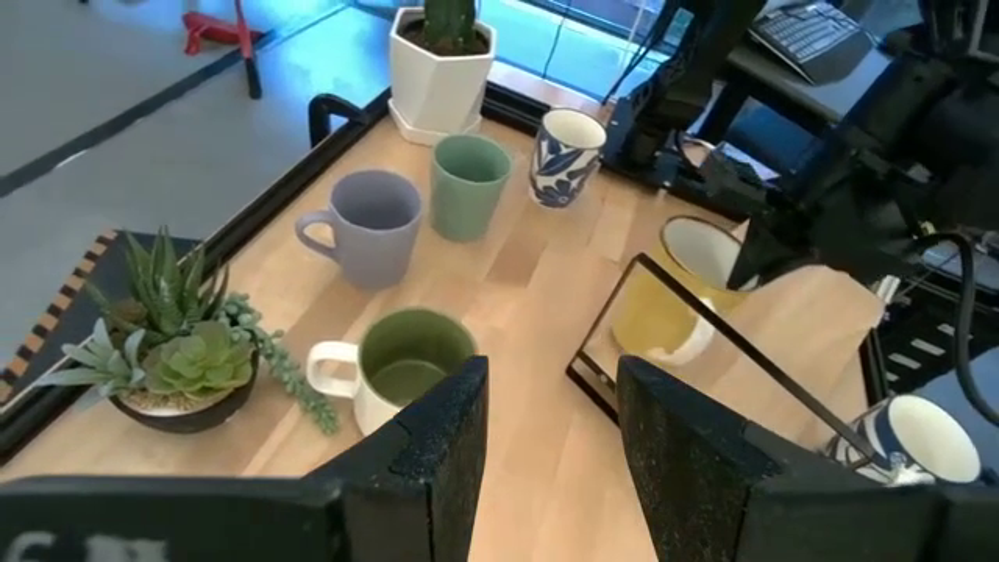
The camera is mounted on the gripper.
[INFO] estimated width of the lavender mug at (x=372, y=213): 10.2 cm
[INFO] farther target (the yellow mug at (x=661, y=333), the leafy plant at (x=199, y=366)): The yellow mug
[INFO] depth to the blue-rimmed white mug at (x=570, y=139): 63.4 cm
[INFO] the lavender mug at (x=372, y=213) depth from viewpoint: 52.0 cm
